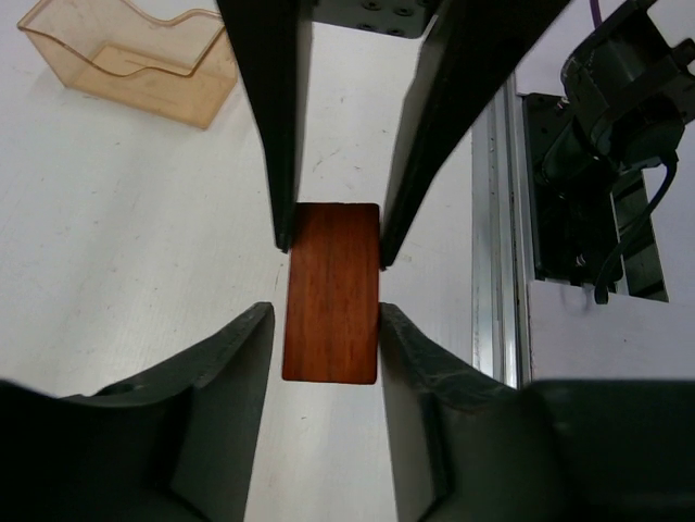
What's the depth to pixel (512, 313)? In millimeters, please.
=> 338 millimeters
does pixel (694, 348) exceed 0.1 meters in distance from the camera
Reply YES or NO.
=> YES
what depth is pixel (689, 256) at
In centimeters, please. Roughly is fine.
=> 37 centimeters
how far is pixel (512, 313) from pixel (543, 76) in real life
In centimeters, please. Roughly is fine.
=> 27 centimeters
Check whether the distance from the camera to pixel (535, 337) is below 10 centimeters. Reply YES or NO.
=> NO
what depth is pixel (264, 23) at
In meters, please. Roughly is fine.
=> 0.09 meters
